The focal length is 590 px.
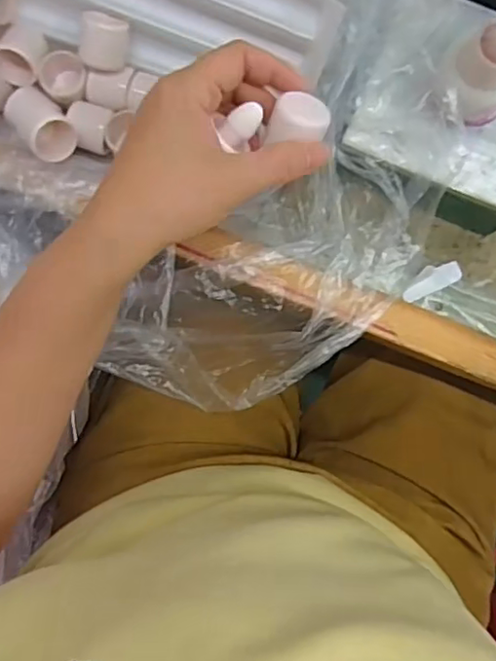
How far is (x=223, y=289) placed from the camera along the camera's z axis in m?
0.384

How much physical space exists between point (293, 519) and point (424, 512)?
0.151m

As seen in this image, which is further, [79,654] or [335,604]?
[335,604]

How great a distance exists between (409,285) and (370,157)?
0.314ft

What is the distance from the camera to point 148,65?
1.280 feet

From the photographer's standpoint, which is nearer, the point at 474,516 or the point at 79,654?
the point at 79,654

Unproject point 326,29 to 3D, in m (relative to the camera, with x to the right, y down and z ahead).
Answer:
(0.046, -0.177, 0.342)

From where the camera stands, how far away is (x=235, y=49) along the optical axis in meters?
0.293

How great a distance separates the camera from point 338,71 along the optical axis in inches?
14.39

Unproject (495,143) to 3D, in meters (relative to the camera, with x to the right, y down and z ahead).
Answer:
(0.156, -0.118, 0.371)

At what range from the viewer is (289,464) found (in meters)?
0.467

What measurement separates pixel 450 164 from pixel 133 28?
216 mm

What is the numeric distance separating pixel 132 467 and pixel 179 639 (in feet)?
0.863

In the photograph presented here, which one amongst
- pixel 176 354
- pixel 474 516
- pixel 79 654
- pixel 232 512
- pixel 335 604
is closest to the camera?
pixel 79 654

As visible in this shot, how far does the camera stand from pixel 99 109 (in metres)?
0.391

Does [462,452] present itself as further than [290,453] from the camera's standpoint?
No

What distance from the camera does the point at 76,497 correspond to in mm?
454

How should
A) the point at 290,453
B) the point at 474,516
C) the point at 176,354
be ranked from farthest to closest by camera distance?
the point at 290,453
the point at 474,516
the point at 176,354

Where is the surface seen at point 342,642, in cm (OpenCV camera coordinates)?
(3.8, 12.7, 24.7)

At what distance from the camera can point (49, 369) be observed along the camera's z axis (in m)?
0.303

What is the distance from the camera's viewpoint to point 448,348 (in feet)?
1.287

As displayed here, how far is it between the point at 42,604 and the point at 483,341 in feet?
1.005

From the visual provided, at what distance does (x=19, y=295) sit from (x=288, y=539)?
0.630ft
